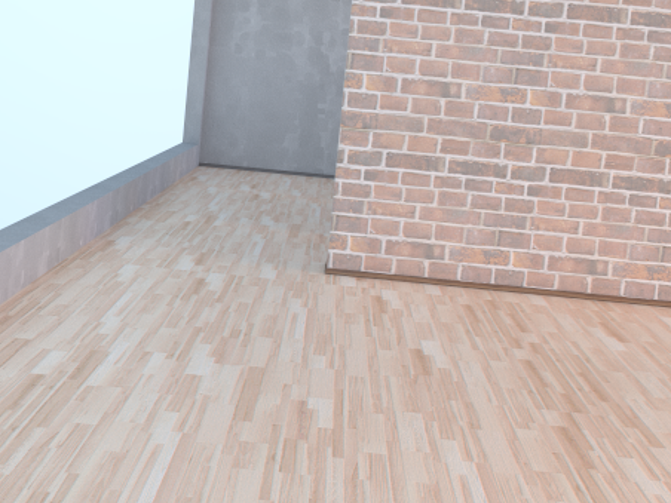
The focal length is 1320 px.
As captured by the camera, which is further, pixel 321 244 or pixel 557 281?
pixel 321 244

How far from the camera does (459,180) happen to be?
13.9 feet

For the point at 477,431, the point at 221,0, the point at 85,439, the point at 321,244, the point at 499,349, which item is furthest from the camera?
the point at 221,0

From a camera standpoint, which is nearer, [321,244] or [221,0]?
[321,244]

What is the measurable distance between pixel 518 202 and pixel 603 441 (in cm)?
175

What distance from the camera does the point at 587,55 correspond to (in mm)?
4188

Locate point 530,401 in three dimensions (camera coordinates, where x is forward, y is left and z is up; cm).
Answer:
(285, -42, -32)

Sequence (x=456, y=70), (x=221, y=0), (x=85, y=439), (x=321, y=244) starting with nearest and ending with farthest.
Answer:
(x=85, y=439), (x=456, y=70), (x=321, y=244), (x=221, y=0)

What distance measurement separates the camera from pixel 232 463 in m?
2.21

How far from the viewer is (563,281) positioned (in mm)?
4292

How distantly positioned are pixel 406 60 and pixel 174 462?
2.27m

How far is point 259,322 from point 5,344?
29.1 inches

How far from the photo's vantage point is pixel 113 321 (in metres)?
3.24

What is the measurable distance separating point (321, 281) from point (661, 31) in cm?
134

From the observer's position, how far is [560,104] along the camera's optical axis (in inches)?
166

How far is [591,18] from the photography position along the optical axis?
13.7 feet

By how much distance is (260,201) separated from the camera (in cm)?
627

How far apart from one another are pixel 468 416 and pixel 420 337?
746 millimetres

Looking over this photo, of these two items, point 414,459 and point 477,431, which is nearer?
point 414,459

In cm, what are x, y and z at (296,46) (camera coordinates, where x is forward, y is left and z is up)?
(780, 23, 122)

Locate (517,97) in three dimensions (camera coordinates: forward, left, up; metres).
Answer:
(4.21, -0.58, 0.49)

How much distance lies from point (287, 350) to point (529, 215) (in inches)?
55.8

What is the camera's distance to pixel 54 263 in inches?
154
